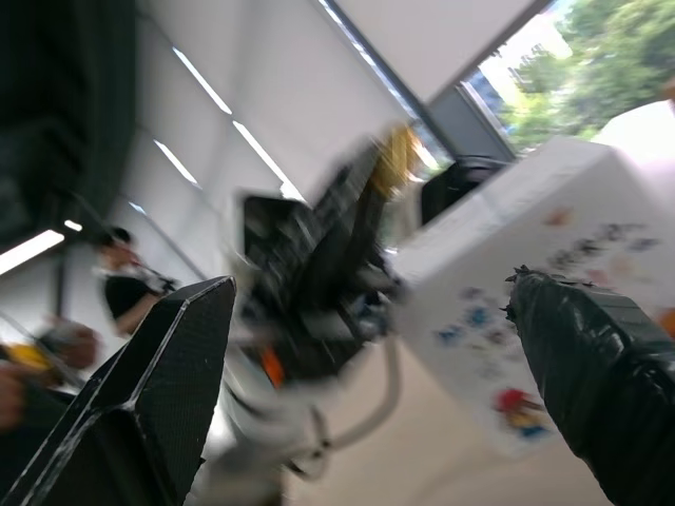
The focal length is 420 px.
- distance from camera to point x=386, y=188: 13.7 cm.
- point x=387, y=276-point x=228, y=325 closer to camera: Point x=228, y=325.
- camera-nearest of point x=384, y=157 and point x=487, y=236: Point x=384, y=157.
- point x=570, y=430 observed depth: 7.8 cm.
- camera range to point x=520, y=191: 23.4 cm.
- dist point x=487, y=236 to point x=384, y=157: 12.9 cm.
